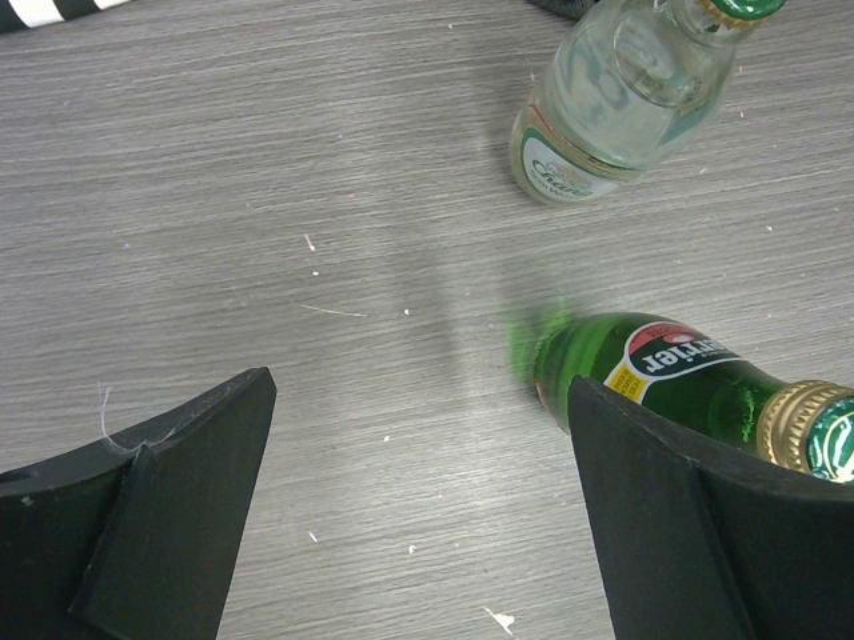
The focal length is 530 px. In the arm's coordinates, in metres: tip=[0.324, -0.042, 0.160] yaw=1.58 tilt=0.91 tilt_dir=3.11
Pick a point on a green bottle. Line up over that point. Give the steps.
Green bottle: at (650, 359)
Going straight down, the gripper lands at: (406, 360)
Error right in the picture ≈ 0.084 m
Error up in the picture ≈ 0.006 m
Picture right, in the arm's axes = (cos(yaw), sin(yaw)) = (cos(1.58), sin(1.58)) = (-0.009, 1.000)
Picture up, in the arm's axes = (-sin(yaw), cos(yaw)) = (-1.000, -0.009)
Move = error right × picture right + error up × picture up = 0.084 × (-0.009, 1.000) + 0.006 × (-1.000, -0.009) = (-0.007, 0.084) m
New position = tip + move = (0.324, -0.042) + (-0.007, 0.084) = (0.317, 0.042) m
Length of the move = √((-0.007)² + 0.084²) = 0.084 m
Lined up already (within 0.02 m)? 0.084 ≥ 0.02, so no
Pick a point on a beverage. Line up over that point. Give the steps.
Beverage: at (638, 76)
Going straight down, the gripper lands at: (406, 360)
Error right in the picture ≈ 0.069 m
Error up in the picture ≈ 0.096 m
Picture right, in the arm's axes = (cos(yaw), sin(yaw)) = (cos(1.58), sin(1.58)) = (-0.009, 1.000)
Picture up, in the arm's axes = (-sin(yaw), cos(yaw)) = (-1.000, -0.009)
Move = error right × picture right + error up × picture up = 0.069 × (-0.009, 1.000) + 0.096 × (-1.000, -0.009) = (-0.097, 0.068) m
New position = tip + move = (0.324, -0.042) + (-0.097, 0.068) = (0.227, 0.026) m
Length of the move = √((-0.097)² + 0.068²) = 0.118 m
Lined up already (within 0.02 m)? 0.118 ≥ 0.02, so no
